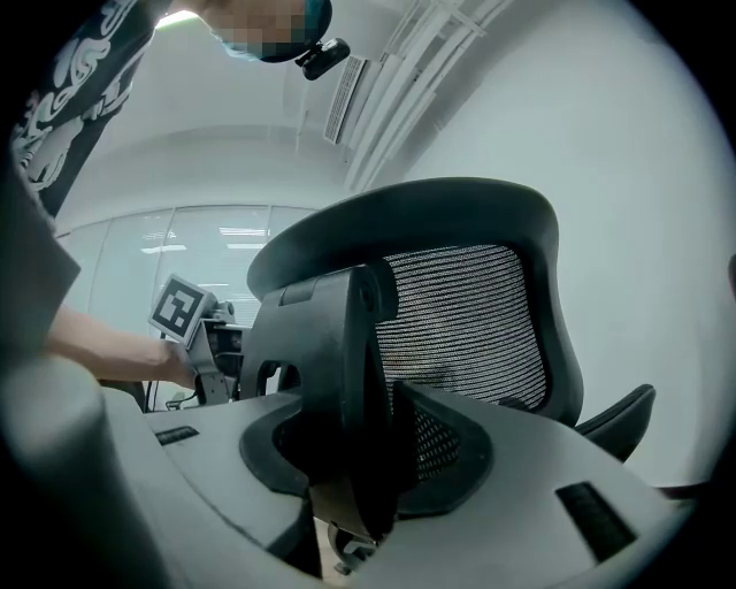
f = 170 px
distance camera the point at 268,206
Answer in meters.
1.54 m
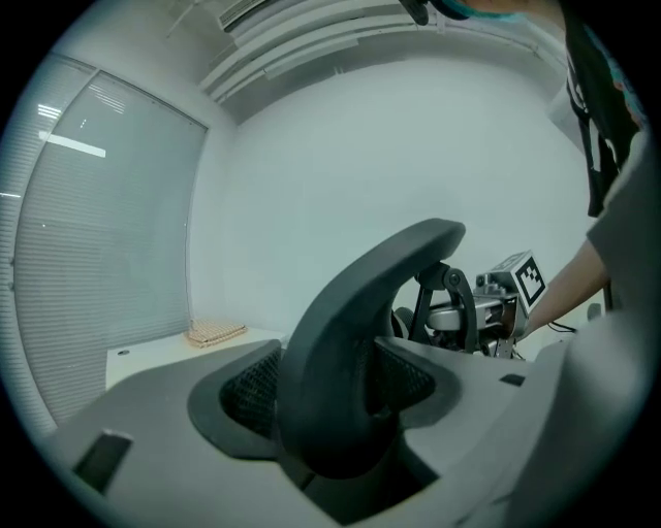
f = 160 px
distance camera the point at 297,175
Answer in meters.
0.85 m
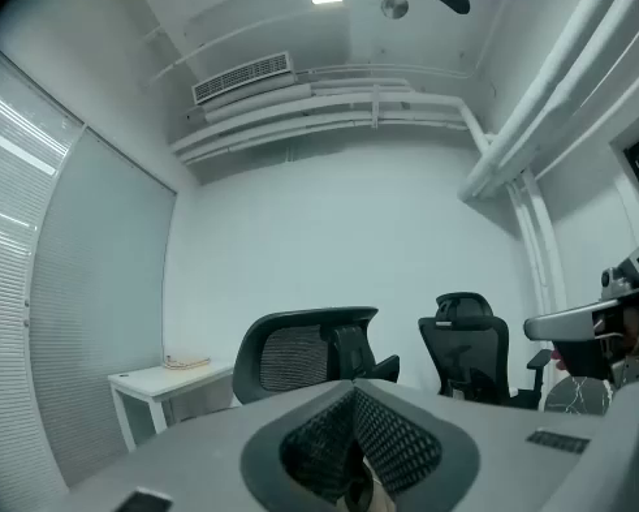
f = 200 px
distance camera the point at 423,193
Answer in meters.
1.56 m
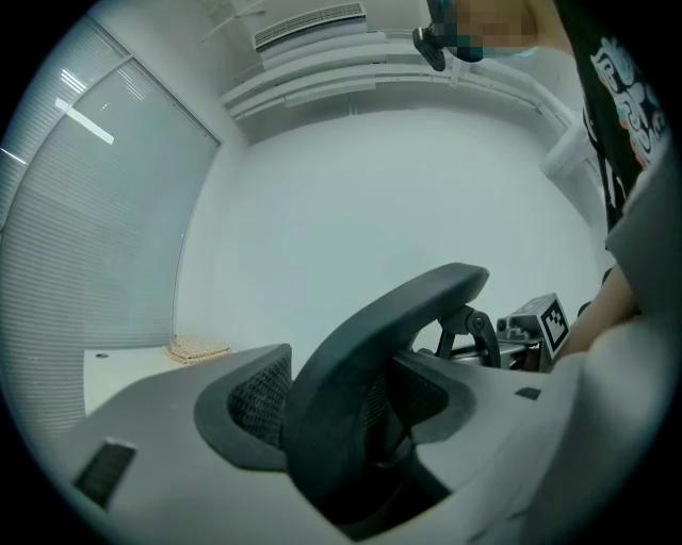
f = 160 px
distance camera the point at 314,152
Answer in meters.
1.05 m
